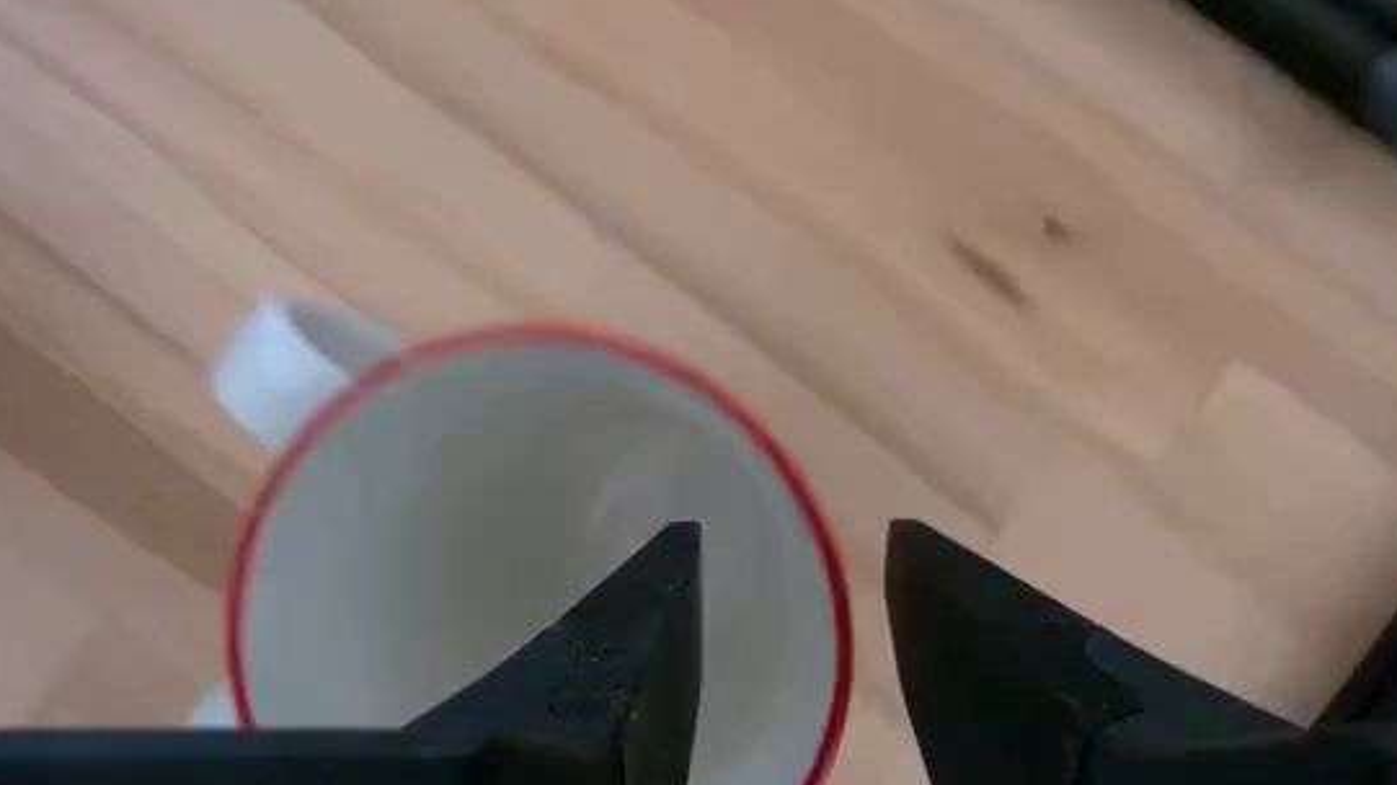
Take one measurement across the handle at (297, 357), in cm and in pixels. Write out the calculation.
True size ≈ 4.1 cm
Opposite edges: (236, 419), (342, 313)
Size in pixels = √((342 - 236)² + (419 - 313)²) = 150 px
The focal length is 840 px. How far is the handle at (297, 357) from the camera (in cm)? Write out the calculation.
Depth = focal length × true size / size in pixels = 840 × 4.1 / 150 = 23.0 cm
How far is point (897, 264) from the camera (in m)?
0.219
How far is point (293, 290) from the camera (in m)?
0.224
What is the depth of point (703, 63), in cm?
22.1
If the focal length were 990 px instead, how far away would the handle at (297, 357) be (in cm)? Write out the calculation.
Depth = focal length × true size / size in pixels = 990 × 4.1 / 150 = 27.1 cm
